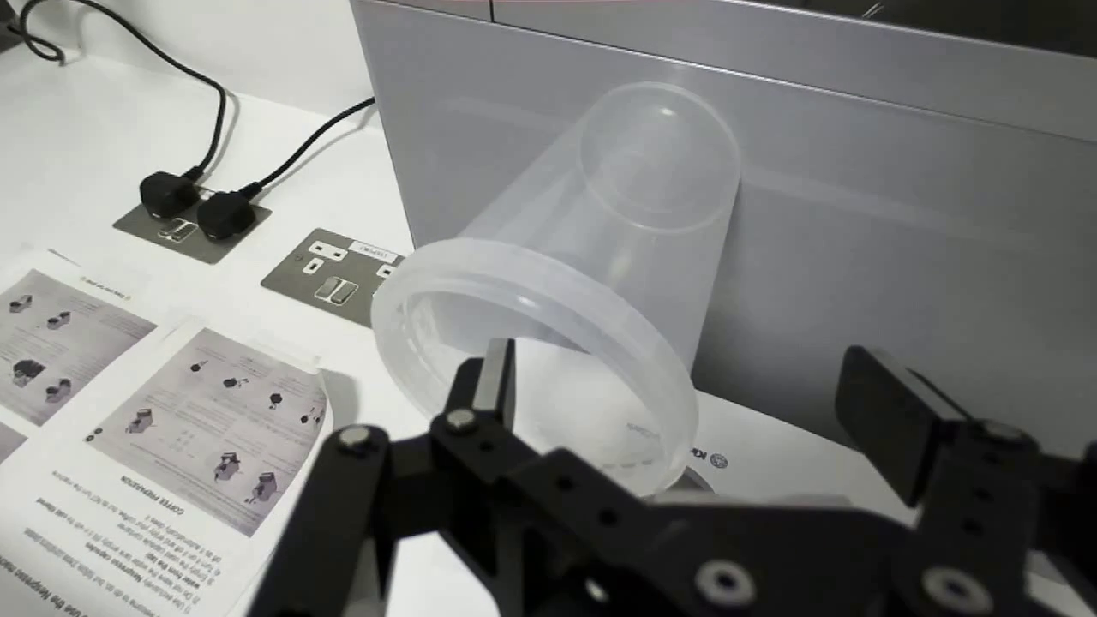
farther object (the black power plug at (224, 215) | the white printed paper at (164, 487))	black power plug
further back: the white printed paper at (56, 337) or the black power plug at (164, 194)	black power plug
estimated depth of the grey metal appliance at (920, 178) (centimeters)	21.1
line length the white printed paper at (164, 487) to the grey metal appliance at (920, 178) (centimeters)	49.6
